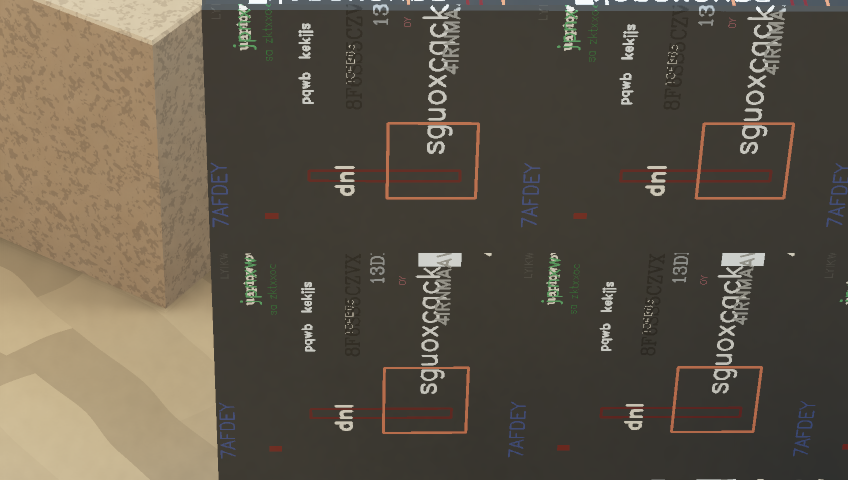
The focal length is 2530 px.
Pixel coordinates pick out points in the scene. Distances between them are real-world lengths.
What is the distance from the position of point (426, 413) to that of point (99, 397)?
15.6 centimetres

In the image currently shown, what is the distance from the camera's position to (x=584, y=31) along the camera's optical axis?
48.7 cm

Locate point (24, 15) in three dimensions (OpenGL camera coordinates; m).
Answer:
(-0.106, 0.060, -0.673)

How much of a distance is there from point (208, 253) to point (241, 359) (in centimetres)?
18.3

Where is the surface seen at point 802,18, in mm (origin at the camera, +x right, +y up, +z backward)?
(73, 43, -487)

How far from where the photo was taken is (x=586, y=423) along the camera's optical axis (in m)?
0.547

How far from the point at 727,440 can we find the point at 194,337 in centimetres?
19.4

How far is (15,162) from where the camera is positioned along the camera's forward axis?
70.7 cm

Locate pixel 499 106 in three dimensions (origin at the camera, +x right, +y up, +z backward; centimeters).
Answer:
(1.5, 2.6, -49.7)

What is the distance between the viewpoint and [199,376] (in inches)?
26.82

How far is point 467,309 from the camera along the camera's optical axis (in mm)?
527

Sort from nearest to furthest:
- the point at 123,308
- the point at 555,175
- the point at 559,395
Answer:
the point at 555,175 → the point at 559,395 → the point at 123,308

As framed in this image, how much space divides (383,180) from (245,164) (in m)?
0.028

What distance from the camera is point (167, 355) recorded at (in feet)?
2.258

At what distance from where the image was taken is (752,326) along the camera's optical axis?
1.745 feet

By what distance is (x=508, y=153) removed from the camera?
0.504 m

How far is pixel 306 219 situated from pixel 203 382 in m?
0.176

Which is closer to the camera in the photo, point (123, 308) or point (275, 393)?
point (275, 393)

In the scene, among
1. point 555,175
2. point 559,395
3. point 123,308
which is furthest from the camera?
point 123,308

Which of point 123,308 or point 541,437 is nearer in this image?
point 541,437

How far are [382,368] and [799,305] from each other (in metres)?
0.089

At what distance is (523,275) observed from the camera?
522mm
